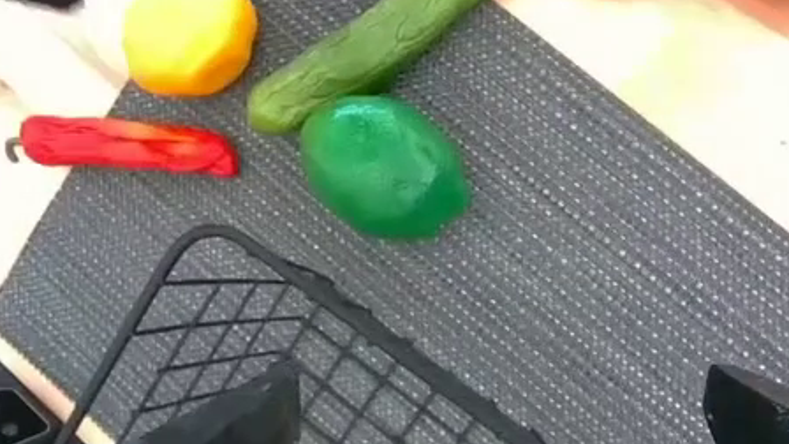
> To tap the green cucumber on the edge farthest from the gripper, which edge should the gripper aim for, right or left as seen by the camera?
Left.
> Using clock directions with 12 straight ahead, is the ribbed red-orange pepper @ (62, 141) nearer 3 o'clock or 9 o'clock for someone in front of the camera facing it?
3 o'clock.
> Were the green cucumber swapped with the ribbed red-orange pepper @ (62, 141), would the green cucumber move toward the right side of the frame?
No.
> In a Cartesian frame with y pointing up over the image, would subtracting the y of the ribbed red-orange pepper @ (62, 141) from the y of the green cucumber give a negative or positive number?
Positive.
